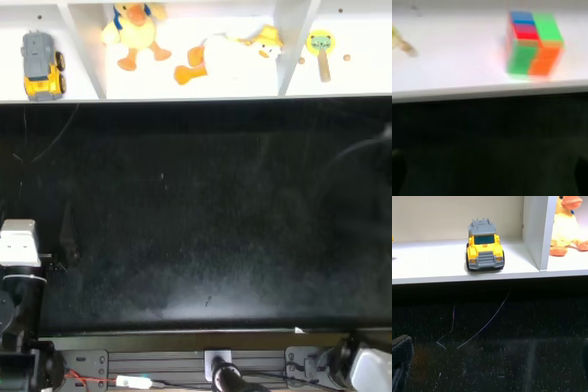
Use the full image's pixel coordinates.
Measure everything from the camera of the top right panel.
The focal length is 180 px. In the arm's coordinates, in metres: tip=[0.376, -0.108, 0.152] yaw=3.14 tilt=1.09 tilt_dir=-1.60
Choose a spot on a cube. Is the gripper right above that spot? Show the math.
Cube: pixel (533, 44)
Spot straight below the gripper: (484, 190)
Error right in the image ≈ 0.042 m
Error up in the image ≈ 0.120 m
Image right, in the arm's axes = (cos(yaw), sin(yaw)) = (cos(3.14), sin(3.14)) = (-1.000, 0.002)
Image up, in the arm's axes = (-sin(yaw), cos(yaw)) = (-0.002, -1.000)
Move = error right × image right + error up × image up = 0.042 × (-1.000, 0.002) + 0.120 × (-0.002, -1.000) = (-0.042, -0.120) m
Goal = tip + move = (0.376, -0.108) + (-0.042, -0.120) = (0.334, -0.228) m
Length of the move = √((-0.042)² + (-0.120)²) = 0.127 m
Lined up (within 0.02 m)? 0.127 ≥ 0.02, so no
